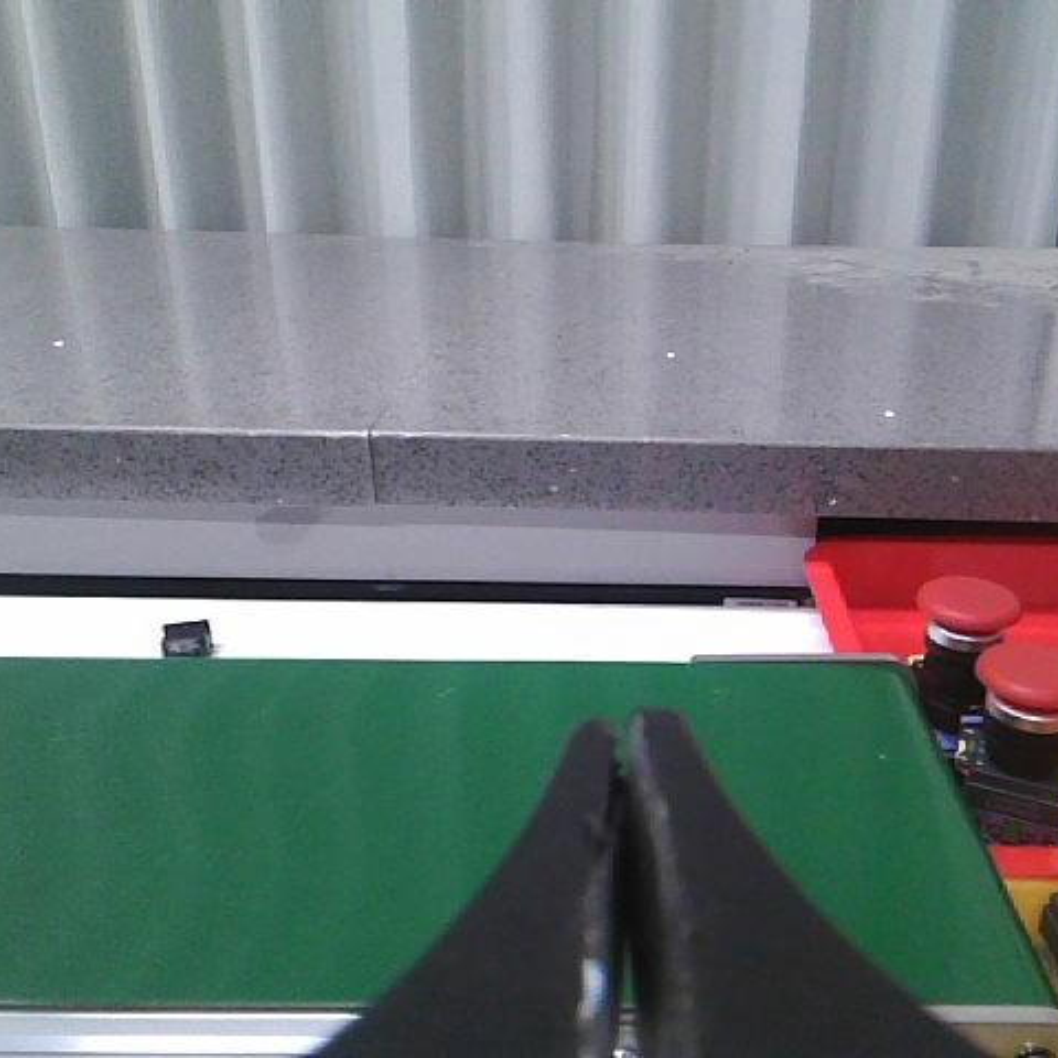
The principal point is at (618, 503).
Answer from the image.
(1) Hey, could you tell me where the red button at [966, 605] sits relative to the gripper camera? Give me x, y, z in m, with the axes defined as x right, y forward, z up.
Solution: (0.129, 0.406, -0.038)
